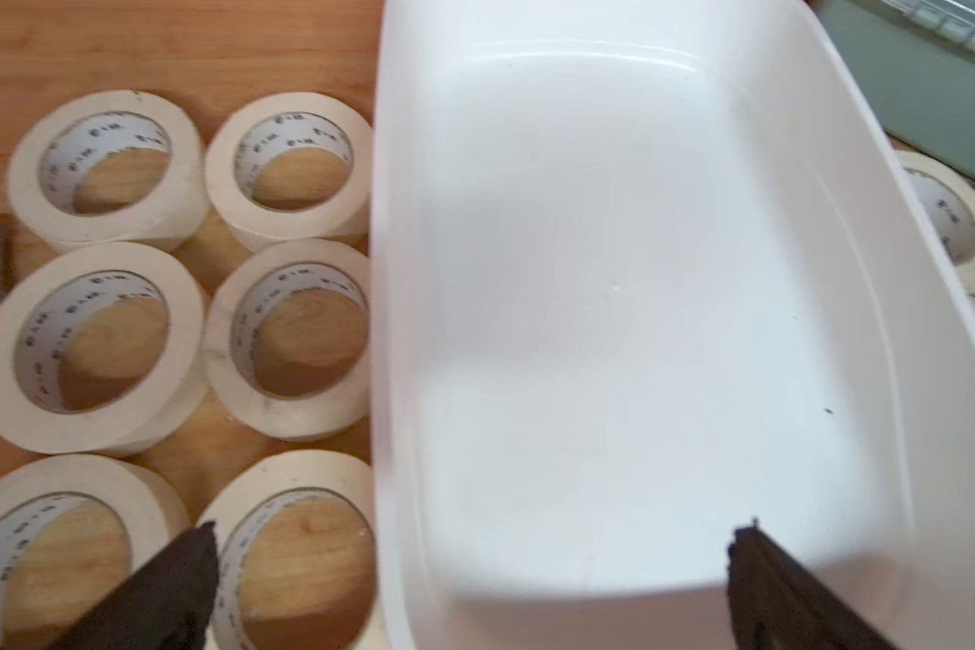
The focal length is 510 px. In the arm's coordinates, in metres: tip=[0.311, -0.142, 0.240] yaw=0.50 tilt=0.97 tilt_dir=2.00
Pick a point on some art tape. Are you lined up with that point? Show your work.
Art tape: at (94, 347)
Going straight down, the gripper lands at: (427, 557)
Gap right in the image ≈ -0.212 m
Gap up in the image ≈ 0.110 m
Image right, in the arm's axes = (cos(yaw), sin(yaw)) = (cos(0.50), sin(0.50)) = (0.878, 0.479)
Image up, in the arm's axes = (-sin(yaw), cos(yaw)) = (-0.479, 0.878)
Move = gap right × image right + gap up × image up = -0.212 × (0.878, 0.479) + 0.110 × (-0.479, 0.878) = (-0.239, -0.005) m
New position = tip + move = (0.311, -0.142) + (-0.239, -0.005) = (0.072, -0.147) m
Distance to move = √((-0.239)² + (-0.005)²) = 0.239 m
Lined up (within 0.02 m)? 0.239 ≥ 0.02, so no
